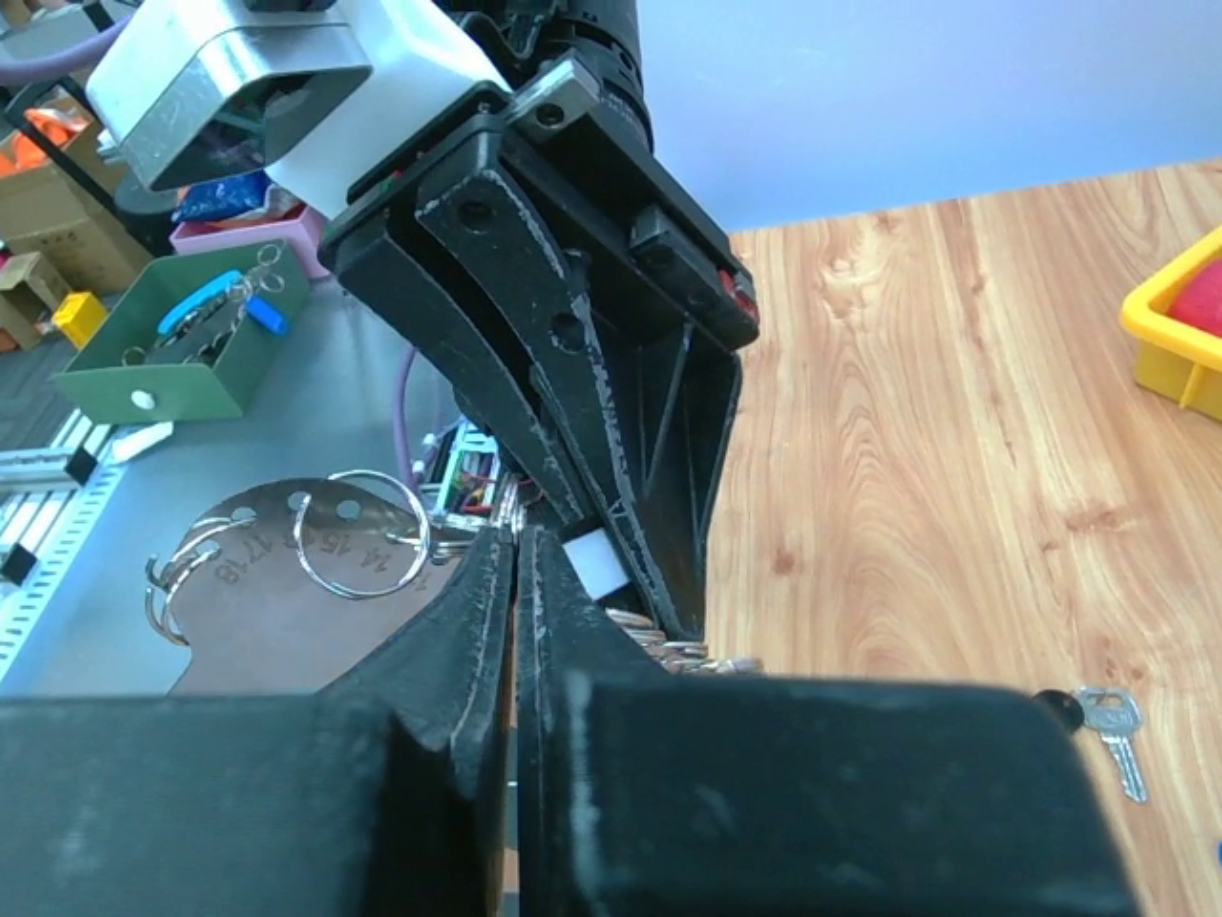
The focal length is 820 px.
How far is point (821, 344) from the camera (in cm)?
60.5
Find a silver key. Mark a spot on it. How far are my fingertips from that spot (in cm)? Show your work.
Where the fingertips would meet: at (483, 553), depth ≈ 14.9 cm
Silver key: at (1112, 715), depth ≈ 38.8 cm
Forward = object depth - fingertip depth = 38.8 - 14.9 = 23.9 cm
Right of the fingertips ≈ 29.1 cm
Down from the fingertips ≈ 10.7 cm
Straight-line distance = sqrt(forward^2 + right^2 + down^2) = sqrt(23.9^2 + 29.1^2 + 10.7^2) = 39.1 cm
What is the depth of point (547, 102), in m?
0.173
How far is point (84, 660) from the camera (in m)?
0.621
